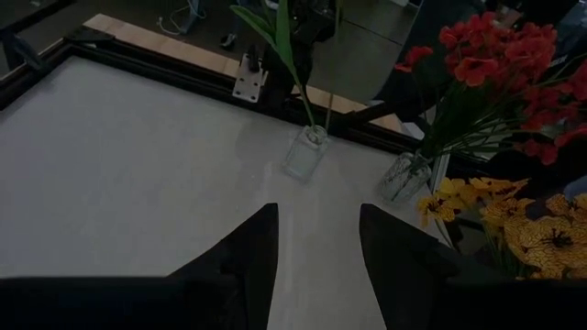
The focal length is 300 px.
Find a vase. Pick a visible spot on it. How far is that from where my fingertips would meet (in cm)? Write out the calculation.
Where the fingertips would meet: pixel (322, 219), depth ≈ 11.0 cm
Vase: pixel (310, 142), depth ≈ 48.2 cm
Forward = object depth - fingertip depth = 48.2 - 11.0 = 37.2 cm
Right of the fingertips ≈ 1.4 cm
Down from the fingertips ≈ -6.0 cm
Straight-line distance = √(forward² + right² + down²) = √(37.2² + 1.4² + (-6.0)²) = 37.7 cm
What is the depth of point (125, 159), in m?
0.42
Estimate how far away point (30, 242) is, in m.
0.30
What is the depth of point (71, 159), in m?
0.39
